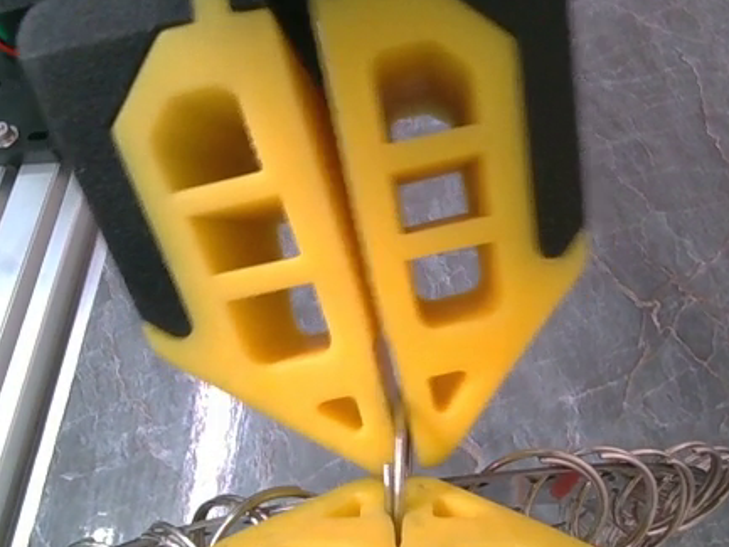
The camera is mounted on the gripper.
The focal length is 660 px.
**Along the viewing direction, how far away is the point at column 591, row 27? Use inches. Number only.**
13

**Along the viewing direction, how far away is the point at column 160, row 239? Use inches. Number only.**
3

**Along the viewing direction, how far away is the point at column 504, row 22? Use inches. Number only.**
3

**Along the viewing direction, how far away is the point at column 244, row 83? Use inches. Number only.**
3

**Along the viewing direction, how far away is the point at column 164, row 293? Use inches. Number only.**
3

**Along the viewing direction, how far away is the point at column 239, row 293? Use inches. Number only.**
3

